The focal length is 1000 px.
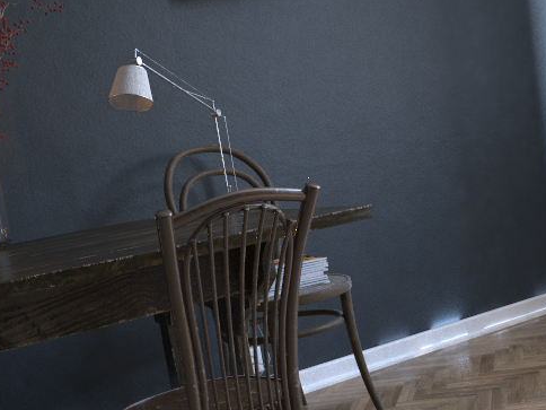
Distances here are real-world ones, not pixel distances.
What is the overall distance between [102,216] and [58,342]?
0.42m

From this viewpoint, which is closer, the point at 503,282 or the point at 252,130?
the point at 252,130

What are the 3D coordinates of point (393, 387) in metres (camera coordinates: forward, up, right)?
(3.41, -0.63, 0.41)

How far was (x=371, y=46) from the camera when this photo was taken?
379 cm

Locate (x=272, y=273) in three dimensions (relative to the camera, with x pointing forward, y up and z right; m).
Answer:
(2.27, -0.16, 0.00)

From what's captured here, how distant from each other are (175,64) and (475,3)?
138 centimetres

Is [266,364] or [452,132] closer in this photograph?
[266,364]

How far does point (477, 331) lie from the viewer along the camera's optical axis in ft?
13.1

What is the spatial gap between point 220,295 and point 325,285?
0.76 metres

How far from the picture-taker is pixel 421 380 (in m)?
3.44

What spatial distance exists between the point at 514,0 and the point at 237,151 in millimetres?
1551

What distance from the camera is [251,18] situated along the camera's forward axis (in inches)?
139

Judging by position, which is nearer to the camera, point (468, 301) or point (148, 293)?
point (148, 293)

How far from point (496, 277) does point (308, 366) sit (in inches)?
38.6

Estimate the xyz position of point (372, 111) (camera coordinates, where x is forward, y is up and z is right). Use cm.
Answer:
(378, 35, 38)

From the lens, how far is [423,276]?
3.88 metres

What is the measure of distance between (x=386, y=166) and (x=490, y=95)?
2.04 ft

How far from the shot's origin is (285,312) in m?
1.90

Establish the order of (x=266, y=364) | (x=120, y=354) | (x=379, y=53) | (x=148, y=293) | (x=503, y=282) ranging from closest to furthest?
(x=266, y=364) < (x=148, y=293) < (x=120, y=354) < (x=379, y=53) < (x=503, y=282)

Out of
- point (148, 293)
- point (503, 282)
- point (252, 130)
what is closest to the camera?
point (148, 293)

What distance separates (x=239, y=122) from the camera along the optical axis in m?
3.49

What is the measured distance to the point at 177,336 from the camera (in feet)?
5.85

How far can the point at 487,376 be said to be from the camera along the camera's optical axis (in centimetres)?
333
